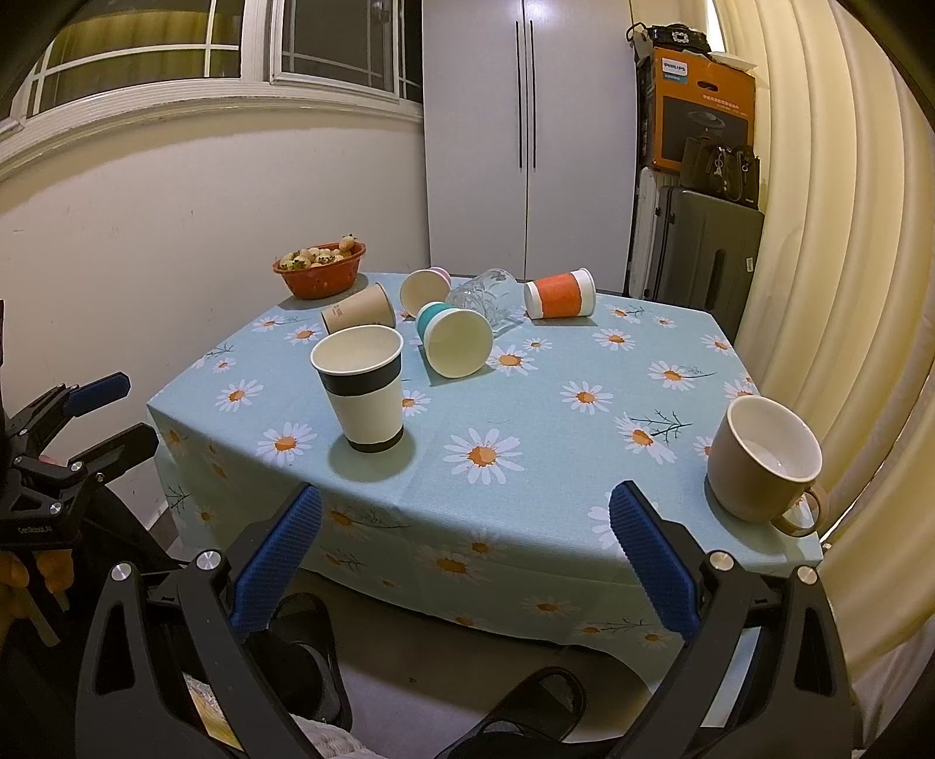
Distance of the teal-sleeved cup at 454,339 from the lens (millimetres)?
approximately 368 millimetres
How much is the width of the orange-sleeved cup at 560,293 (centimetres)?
approximately 6.2 centimetres
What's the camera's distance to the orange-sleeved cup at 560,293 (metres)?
approximately 0.470 metres
